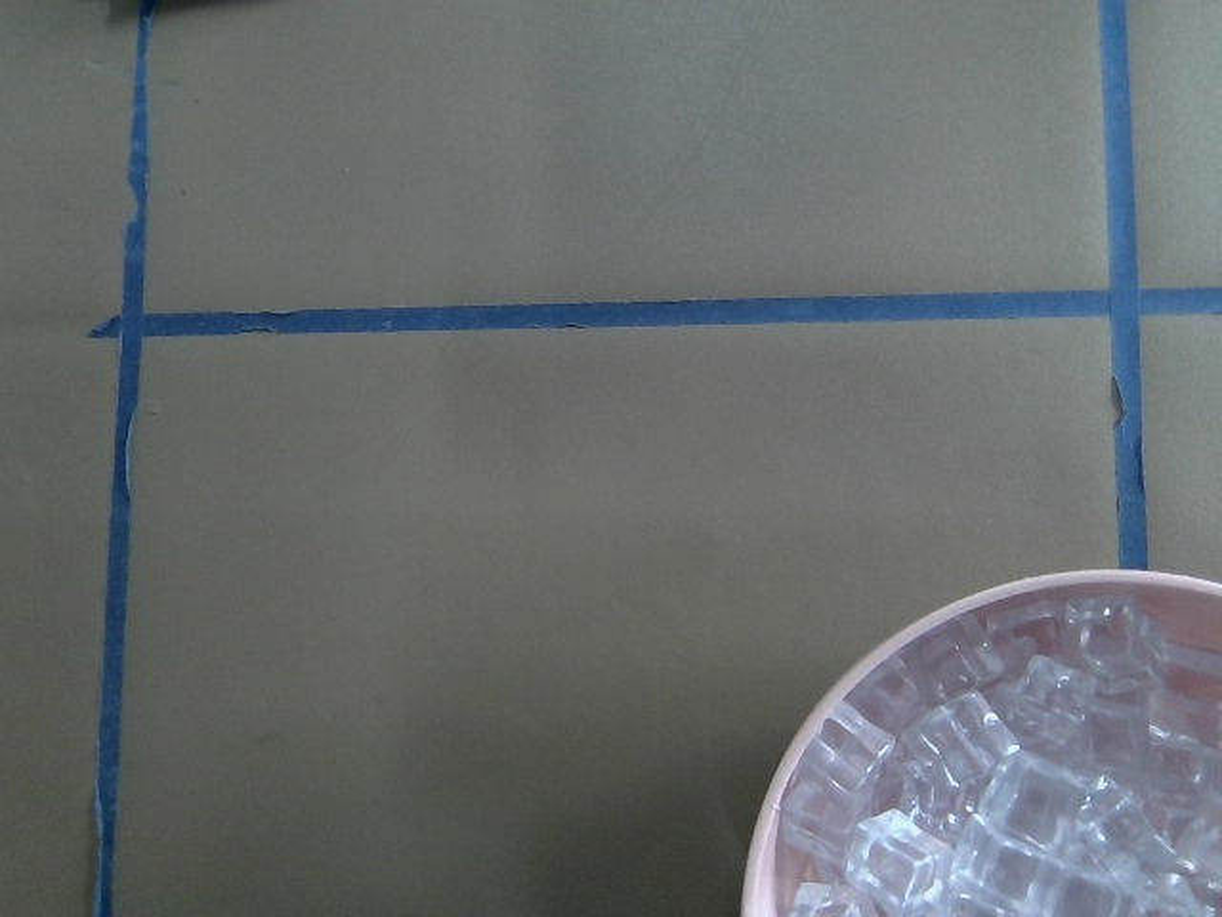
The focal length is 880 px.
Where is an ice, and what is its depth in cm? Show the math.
Pixel: (898, 860)
Opposite edges: (849, 852), (942, 875)
Apparent size = sqrt((942 - 849)^2 + (875 - 852)^2) = 96 px
Real size ≈ 2.8 cm
Distance from the camera = focal length * real size / apparent size = 880 * 2.8 / 96 = 25.7 cm
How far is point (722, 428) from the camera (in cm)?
35.0
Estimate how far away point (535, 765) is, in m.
0.35
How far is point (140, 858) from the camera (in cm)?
36.2
